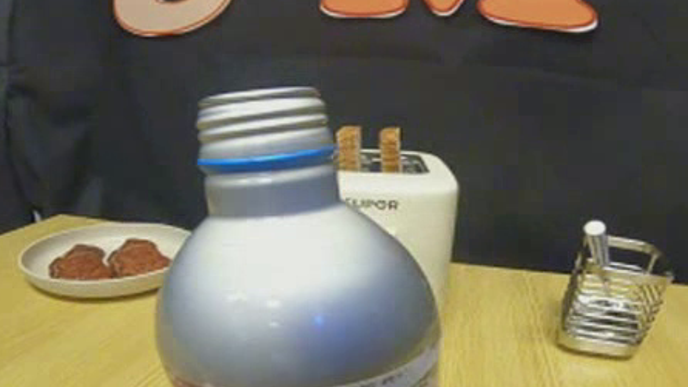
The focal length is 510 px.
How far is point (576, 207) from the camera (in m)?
0.646
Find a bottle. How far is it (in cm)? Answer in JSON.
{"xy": [300, 316], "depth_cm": 9.0}
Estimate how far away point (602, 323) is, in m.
0.389
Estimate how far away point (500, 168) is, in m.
0.663
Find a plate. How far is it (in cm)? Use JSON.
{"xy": [101, 236], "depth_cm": 62.0}
